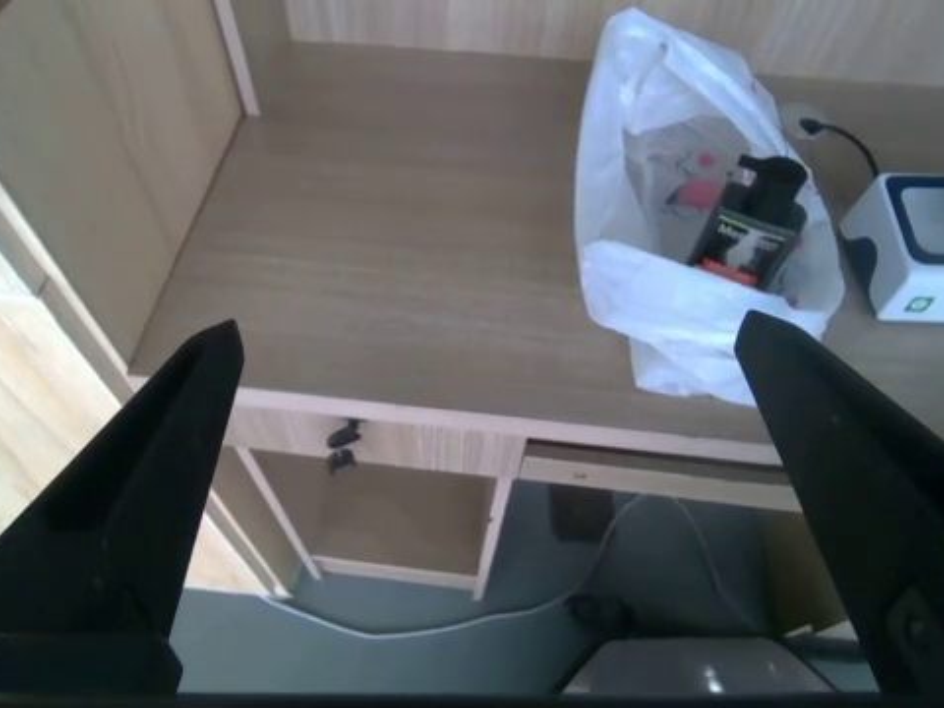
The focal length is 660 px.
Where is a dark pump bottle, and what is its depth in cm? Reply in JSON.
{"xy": [748, 242], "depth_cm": 48.4}
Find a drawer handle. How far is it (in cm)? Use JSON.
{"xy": [345, 435], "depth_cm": 53.7}
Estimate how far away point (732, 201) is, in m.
0.48
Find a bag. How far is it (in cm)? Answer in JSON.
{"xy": [677, 105], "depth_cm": 57.9}
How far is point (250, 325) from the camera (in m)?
0.54
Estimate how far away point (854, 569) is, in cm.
9.5
